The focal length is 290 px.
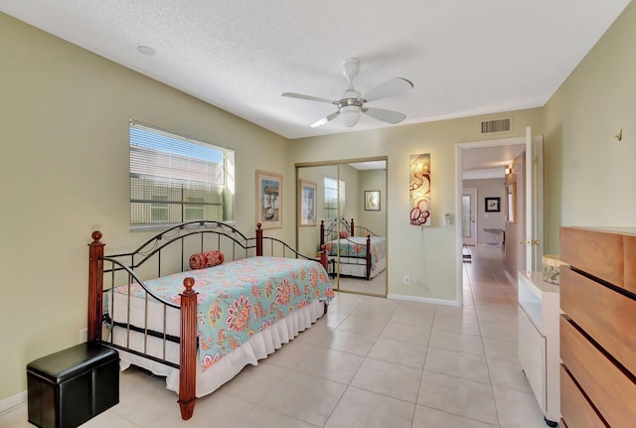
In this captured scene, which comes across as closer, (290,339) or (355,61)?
(355,61)

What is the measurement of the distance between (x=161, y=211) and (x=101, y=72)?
130 cm

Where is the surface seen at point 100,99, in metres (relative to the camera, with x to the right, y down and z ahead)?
(-1.84, -0.97, 2.45)

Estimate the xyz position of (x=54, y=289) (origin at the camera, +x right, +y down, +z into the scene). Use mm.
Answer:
(-1953, 559, 2137)

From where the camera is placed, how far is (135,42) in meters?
2.22

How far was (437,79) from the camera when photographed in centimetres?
282

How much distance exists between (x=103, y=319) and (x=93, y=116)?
5.51 feet

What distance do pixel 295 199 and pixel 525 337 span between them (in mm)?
3808

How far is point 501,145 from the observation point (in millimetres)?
3854

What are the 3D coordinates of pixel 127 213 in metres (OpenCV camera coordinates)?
(-1.75, -0.01, 2.65)

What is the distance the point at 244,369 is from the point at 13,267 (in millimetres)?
1789

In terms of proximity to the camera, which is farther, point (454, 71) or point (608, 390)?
point (454, 71)

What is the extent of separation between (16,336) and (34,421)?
560mm

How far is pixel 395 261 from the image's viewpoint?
436 cm

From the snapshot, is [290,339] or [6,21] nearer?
[6,21]

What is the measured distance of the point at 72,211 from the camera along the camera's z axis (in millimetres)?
2252

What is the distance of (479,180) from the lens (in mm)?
10516

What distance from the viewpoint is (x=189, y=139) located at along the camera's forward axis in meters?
3.28

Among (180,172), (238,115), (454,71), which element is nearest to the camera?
(454,71)

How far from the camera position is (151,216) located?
2896mm

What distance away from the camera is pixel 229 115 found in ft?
12.6

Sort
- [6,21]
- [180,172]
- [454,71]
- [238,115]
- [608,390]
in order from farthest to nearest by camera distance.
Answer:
[238,115] → [180,172] → [454,71] → [6,21] → [608,390]

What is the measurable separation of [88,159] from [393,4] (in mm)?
2555
